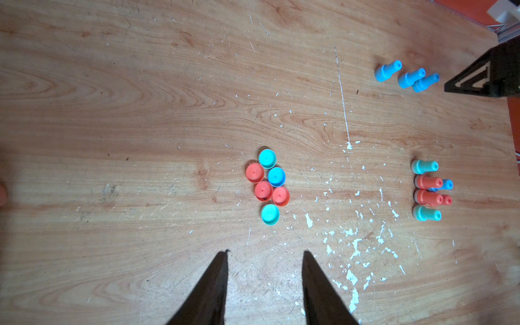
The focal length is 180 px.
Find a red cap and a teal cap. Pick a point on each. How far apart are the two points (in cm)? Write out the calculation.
Red cap: at (280, 193), depth: about 26.5 cm
Teal cap: at (269, 212), depth: about 25.5 cm
Difference across the image: about 2.8 cm
Depth difference = 26.5 - 25.5 = 1.0 cm
Straight-line distance = sqrt(difference across the image^2 + depth difference^2) = sqrt(2.8^2 + 1.0^2) = 3.0 cm
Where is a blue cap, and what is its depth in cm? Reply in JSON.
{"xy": [277, 174], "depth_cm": 26.6}
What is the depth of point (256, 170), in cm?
25.7
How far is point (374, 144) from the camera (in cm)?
33.3
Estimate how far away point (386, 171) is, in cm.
33.3
